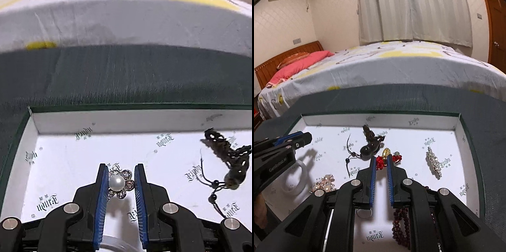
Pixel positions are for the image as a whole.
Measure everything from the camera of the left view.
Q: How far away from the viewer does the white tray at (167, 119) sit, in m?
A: The white tray at (167, 119) sits about 0.183 metres away.
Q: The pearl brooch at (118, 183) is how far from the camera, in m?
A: About 0.122 metres.
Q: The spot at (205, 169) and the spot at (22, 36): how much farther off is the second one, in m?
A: It's 0.195 metres farther away.
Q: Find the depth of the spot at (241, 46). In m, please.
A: It's about 0.370 metres away.
